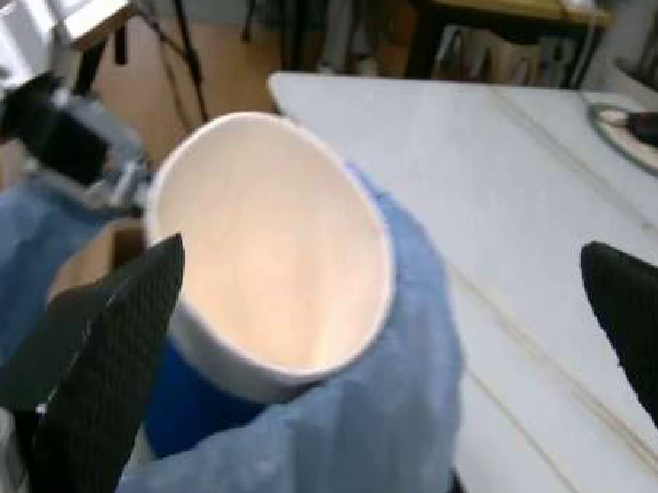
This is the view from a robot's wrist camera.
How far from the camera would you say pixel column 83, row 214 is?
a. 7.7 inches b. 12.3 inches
b
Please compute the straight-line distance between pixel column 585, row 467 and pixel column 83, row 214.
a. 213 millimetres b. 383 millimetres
b
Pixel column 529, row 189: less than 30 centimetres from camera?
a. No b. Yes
a
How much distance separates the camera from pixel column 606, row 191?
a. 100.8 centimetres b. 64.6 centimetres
b
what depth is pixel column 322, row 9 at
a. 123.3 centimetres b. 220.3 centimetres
b
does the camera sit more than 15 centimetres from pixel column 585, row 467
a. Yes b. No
a
